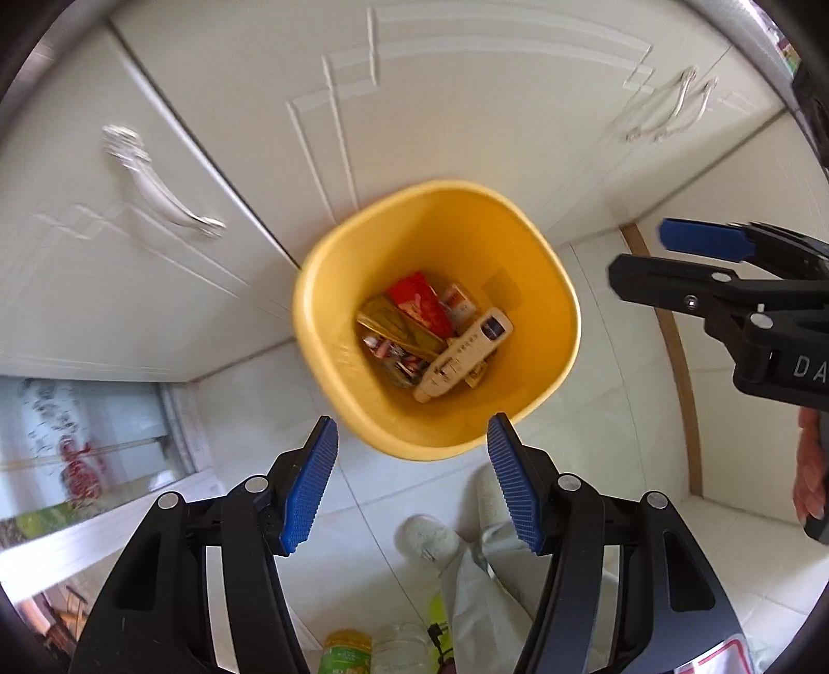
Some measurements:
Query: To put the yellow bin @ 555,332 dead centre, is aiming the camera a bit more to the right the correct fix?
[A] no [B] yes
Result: B
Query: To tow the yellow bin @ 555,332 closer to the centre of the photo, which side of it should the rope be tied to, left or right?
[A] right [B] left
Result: B
